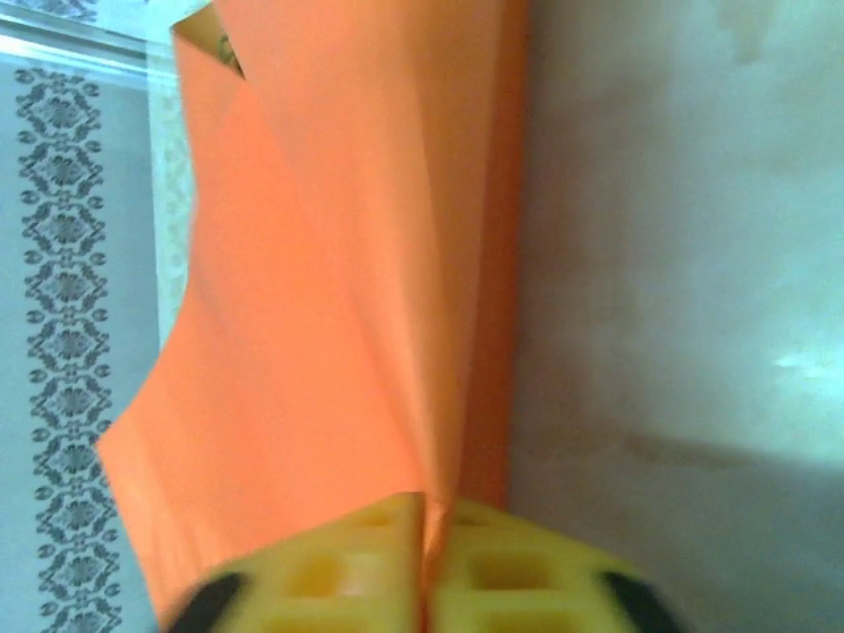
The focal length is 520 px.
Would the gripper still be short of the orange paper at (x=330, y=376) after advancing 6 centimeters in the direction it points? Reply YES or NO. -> YES
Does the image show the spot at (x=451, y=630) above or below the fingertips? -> below
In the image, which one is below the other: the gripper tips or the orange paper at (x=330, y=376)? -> the gripper tips
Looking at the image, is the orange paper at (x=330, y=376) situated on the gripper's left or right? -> left
